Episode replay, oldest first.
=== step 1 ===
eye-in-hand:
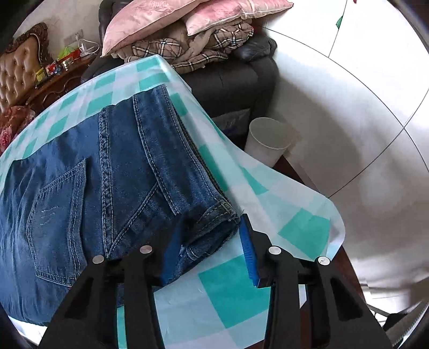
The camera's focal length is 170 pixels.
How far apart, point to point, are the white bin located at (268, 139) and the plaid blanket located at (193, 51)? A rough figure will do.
60 centimetres.
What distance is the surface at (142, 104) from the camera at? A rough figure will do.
15 centimetres.
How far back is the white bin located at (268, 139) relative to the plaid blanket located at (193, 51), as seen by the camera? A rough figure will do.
35 centimetres.
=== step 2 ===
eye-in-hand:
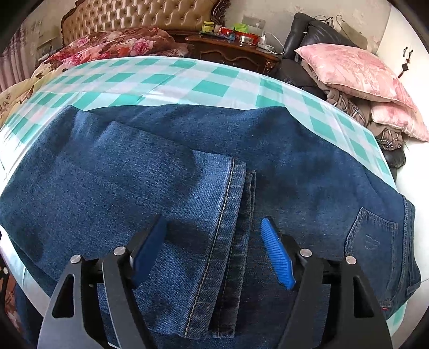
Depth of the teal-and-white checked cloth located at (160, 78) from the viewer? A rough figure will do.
28 centimetres.
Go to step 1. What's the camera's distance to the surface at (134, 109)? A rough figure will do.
15 centimetres.
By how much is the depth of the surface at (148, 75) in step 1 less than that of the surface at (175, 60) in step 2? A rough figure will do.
9 centimetres.
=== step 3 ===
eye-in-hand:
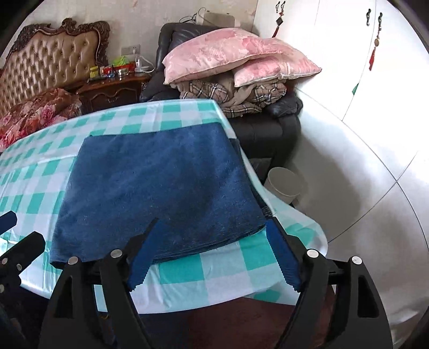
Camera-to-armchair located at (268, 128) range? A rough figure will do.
83 centimetres.
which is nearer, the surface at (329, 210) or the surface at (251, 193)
The surface at (251, 193).
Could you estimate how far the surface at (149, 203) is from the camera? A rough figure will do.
21 centimetres.
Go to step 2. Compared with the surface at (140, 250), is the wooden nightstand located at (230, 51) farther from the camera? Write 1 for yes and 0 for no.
1
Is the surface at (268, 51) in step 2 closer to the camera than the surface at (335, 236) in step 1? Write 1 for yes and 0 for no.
0
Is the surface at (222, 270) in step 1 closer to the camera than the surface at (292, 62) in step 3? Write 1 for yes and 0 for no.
1
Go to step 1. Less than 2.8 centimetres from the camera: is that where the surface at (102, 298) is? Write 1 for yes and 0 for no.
0
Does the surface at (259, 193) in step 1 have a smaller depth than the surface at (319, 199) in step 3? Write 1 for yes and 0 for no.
1
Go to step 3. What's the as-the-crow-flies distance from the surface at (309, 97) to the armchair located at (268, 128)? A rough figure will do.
35 centimetres.
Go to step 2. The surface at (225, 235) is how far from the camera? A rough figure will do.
11 centimetres.
